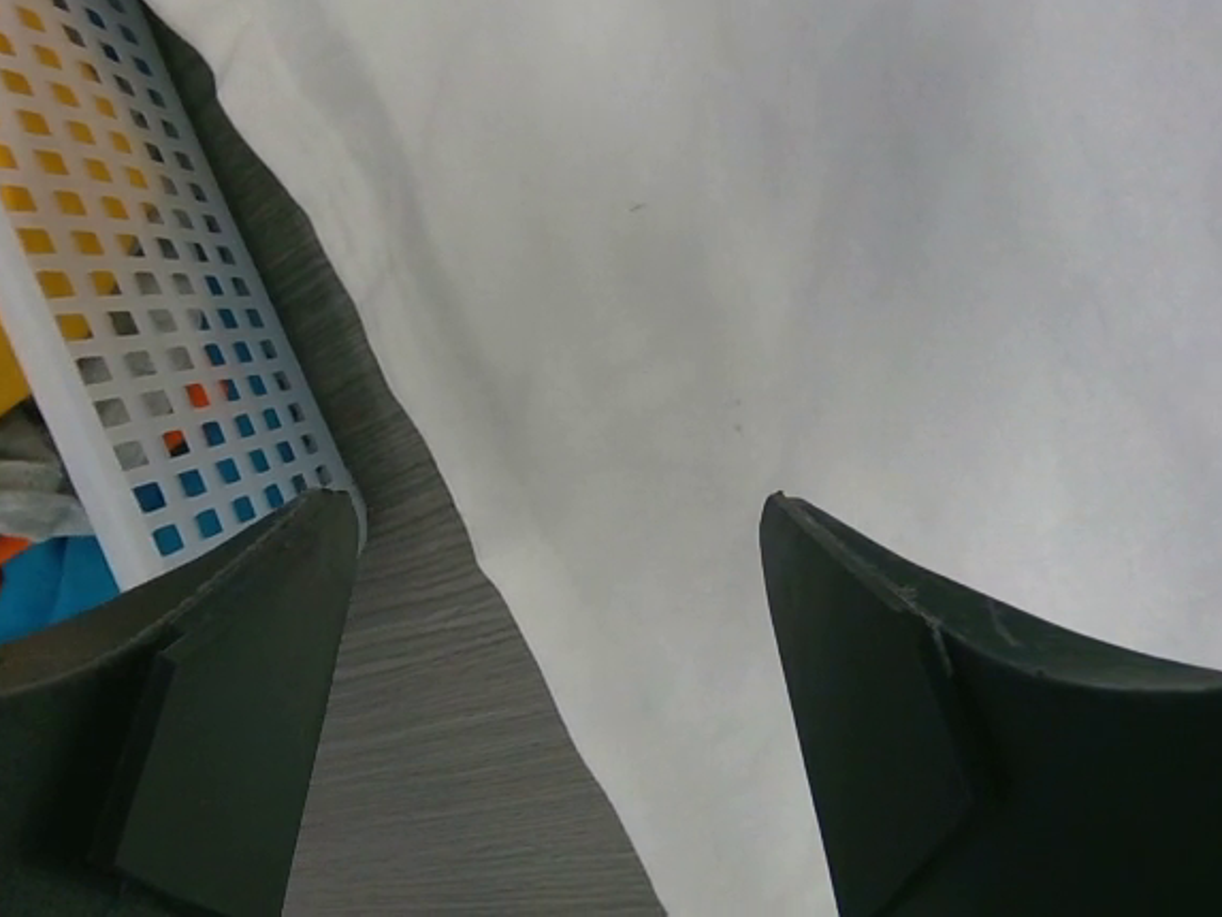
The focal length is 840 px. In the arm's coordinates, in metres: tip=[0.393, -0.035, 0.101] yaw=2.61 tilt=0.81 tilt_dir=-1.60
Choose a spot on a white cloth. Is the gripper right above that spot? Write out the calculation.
White cloth: pixel (713, 201)
Going straight down, the gripper lands at: (701, 424)
Offset right in the picture: about 0.002 m
Offset up in the picture: about 0.057 m
Picture right, in the arm's axes = (cos(yaw), sin(yaw)) = (cos(2.61), sin(2.61)) = (-0.862, 0.507)
Picture up, in the arm's axes = (-sin(yaw), cos(yaw)) = (-0.507, -0.862)
Move = offset right * picture right + offset up * picture up = 0.002 * (-0.862, 0.507) + 0.057 * (-0.507, -0.862) = (-0.031, -0.048) m
New position = tip + move = (0.393, -0.035) + (-0.031, -0.048) = (0.362, -0.083) m
Length of the move = sqrt((-0.031)^2 + (-0.048)^2) = 0.057 m
Lined up (within 0.02 m)? 0.057 >= 0.02, so no
